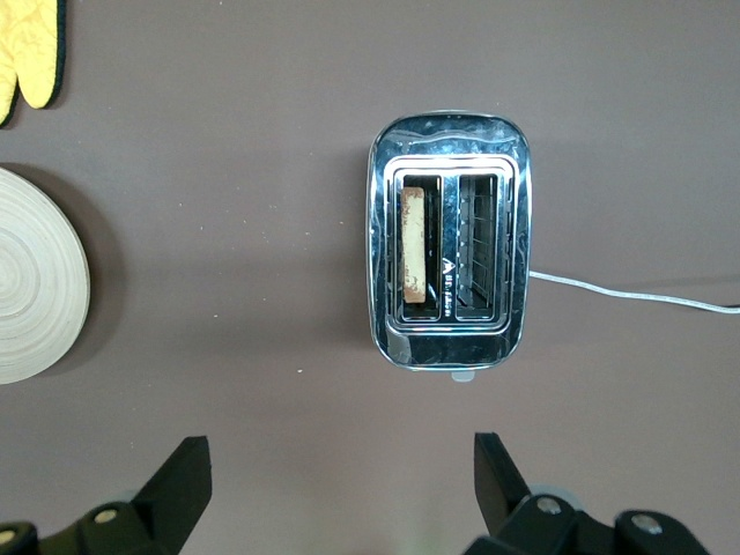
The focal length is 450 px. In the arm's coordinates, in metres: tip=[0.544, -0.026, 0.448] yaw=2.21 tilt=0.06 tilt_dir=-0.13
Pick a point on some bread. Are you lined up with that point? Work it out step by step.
Bread: at (409, 254)
Going straight down, the gripper lands at: (370, 295)
Offset right in the picture ≈ 0.038 m
Offset up in the picture ≈ 0.041 m
Picture right, in the arm's axes = (cos(yaw), sin(yaw)) = (cos(2.21), sin(2.21)) = (-0.597, 0.803)
Picture up, in the arm's axes = (-sin(yaw), cos(yaw)) = (-0.803, -0.597)
Move = offset right × picture right + offset up × picture up = 0.038 × (-0.597, 0.803) + 0.041 × (-0.803, -0.597) = (-0.056, 0.006) m
Target = tip + move = (0.544, -0.026) + (-0.056, 0.006) = (0.488, -0.020) m
Length of the move = √((-0.056)² + 0.006²) = 0.056 m
Lined up (within 0.02 m)? 0.056 ≥ 0.02, so no
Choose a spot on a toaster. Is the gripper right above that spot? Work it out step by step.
Toaster: at (450, 272)
Going straight down, the gripper lands at: (370, 295)
Offset right in the picture ≈ 0.077 m
Offset up in the picture ≈ 0.023 m
Picture right, in the arm's axes = (cos(yaw), sin(yaw)) = (cos(2.21), sin(2.21)) = (-0.597, 0.803)
Picture up, in the arm's axes = (-sin(yaw), cos(yaw)) = (-0.803, -0.597)
Move = offset right × picture right + offset up × picture up = 0.077 × (-0.597, 0.803) + 0.023 × (-0.803, -0.597) = (-0.064, 0.048) m
Target = tip + move = (0.544, -0.026) + (-0.064, 0.048) = (0.480, 0.022) m
Length of the move = √((-0.064)² + 0.048²) = 0.080 m
Lined up (within 0.02 m)? 0.080 ≥ 0.02, so no
